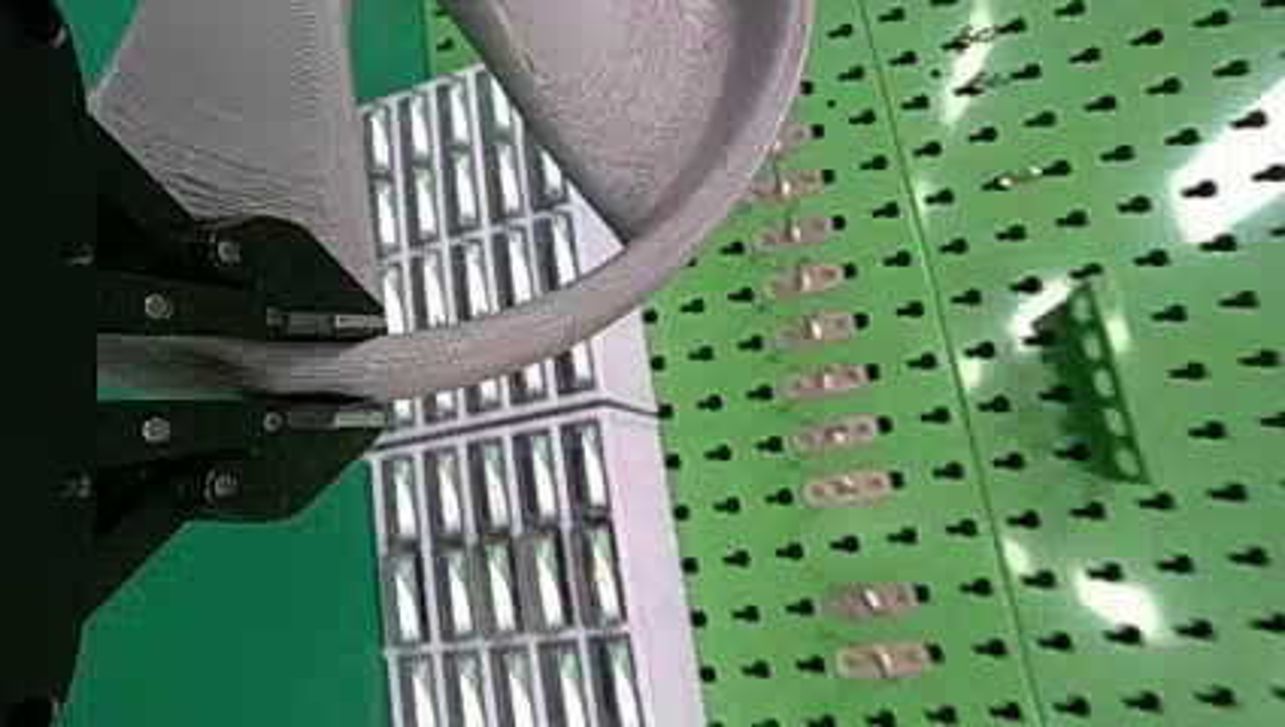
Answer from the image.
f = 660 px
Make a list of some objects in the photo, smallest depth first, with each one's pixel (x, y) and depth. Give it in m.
1. green perforated bracket: [1083, 337]; 0.530 m
2. green pegboard: [983, 422]; 0.572 m
3. green pegboard: [450, 53]; 0.801 m

